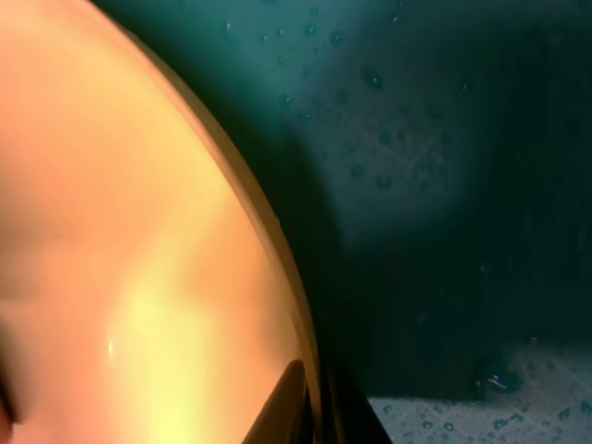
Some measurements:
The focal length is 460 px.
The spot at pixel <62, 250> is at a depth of 114 mm.
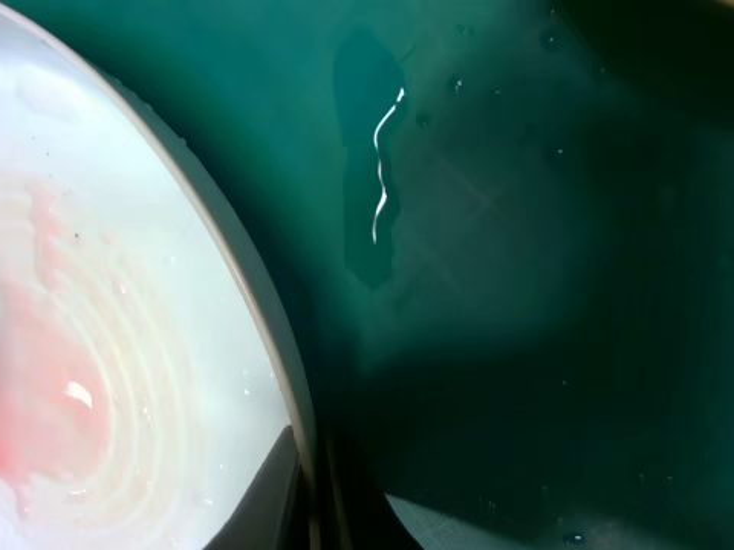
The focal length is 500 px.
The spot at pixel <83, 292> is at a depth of 109 mm.
